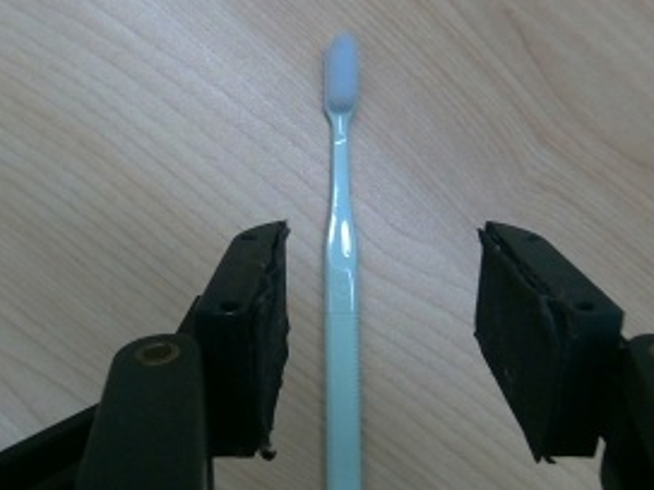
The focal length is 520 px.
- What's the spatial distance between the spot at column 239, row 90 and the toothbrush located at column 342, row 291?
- 85 mm
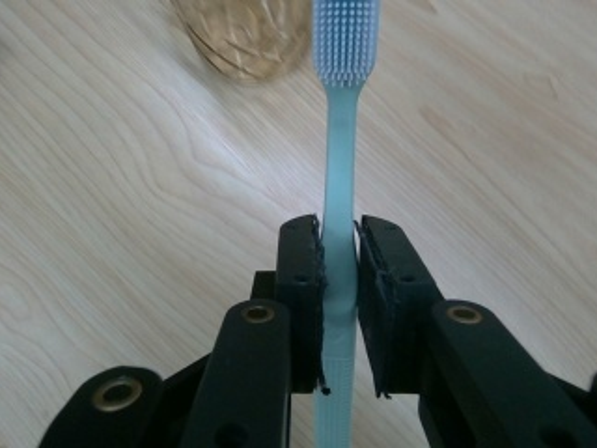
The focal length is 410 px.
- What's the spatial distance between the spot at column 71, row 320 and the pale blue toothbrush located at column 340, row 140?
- 181 mm
